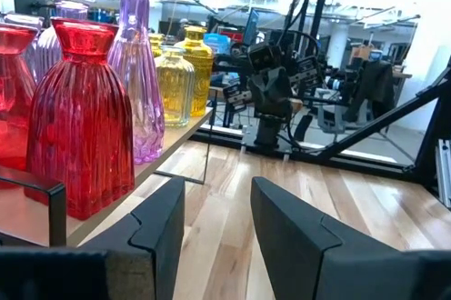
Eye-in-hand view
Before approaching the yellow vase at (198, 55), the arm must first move 7 mm left and 26 mm up.
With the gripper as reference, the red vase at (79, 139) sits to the left.
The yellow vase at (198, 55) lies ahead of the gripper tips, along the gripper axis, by 323 mm.
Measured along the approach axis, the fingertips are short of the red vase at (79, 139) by 61 mm.
